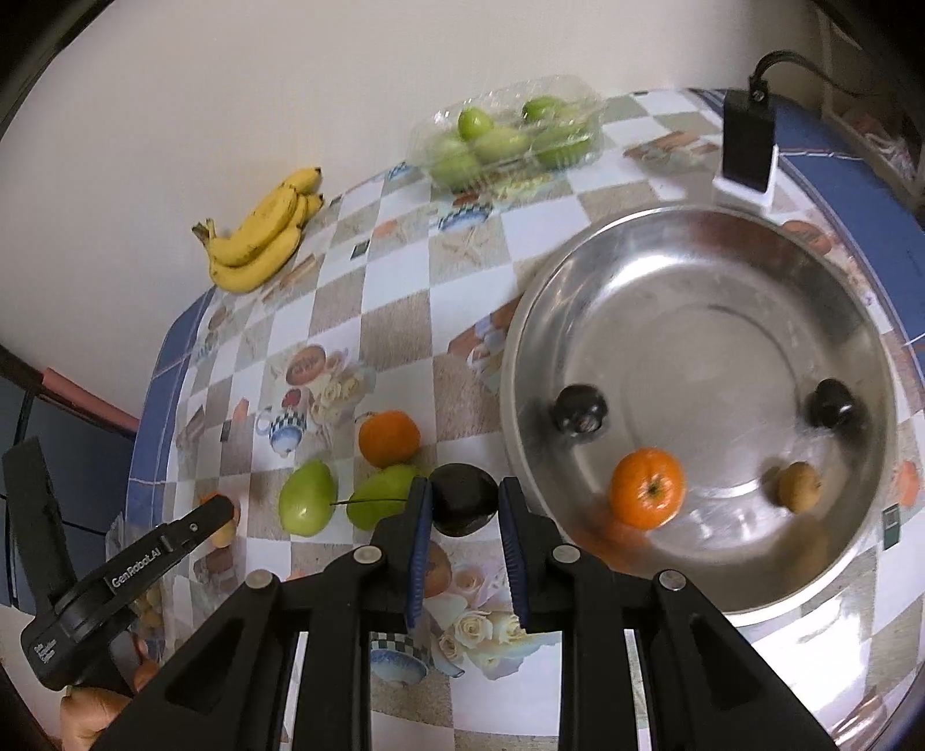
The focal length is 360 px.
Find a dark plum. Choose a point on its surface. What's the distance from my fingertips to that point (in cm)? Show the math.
Where the fingertips would meet: pixel (464, 495), depth ≈ 12.9 cm
Dark plum: pixel (464, 498), depth ≈ 12.2 cm
Forward = object depth - fingertip depth = 12.2 - 12.9 = -0.7 cm
Right of the fingertips ≈ 0.0 cm
Down from the fingertips ≈ -0.1 cm
Total distance = √(forward² + right² + down²) = √((-0.7)² + 0.0² + (-0.1)²) = 0.7 cm
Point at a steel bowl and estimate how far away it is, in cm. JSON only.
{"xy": [723, 278], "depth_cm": 17.0}
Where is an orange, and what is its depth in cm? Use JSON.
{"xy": [389, 438], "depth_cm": 19.6}
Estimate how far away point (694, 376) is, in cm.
16.5
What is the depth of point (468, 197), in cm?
29.5
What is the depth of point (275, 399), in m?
0.301
